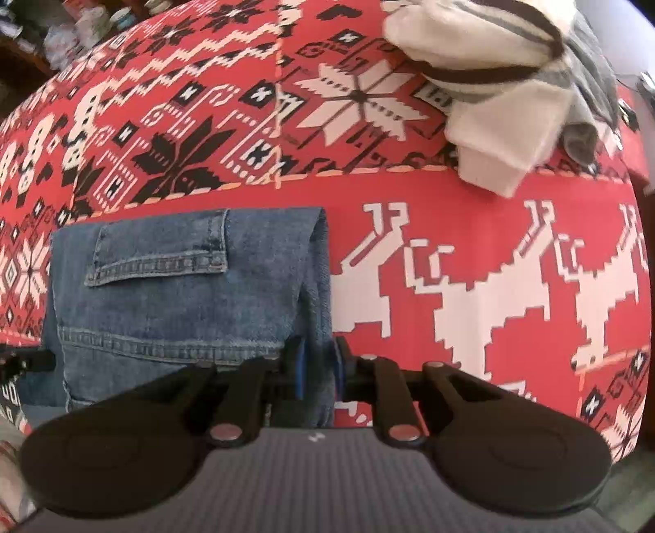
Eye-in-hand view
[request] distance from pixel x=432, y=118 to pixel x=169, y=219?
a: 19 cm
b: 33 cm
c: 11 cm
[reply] a
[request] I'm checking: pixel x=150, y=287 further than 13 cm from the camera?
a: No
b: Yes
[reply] b
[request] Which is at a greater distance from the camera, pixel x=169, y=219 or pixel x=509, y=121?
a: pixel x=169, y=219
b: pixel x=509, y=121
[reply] a
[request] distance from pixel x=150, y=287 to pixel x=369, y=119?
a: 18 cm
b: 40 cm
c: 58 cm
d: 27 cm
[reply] a
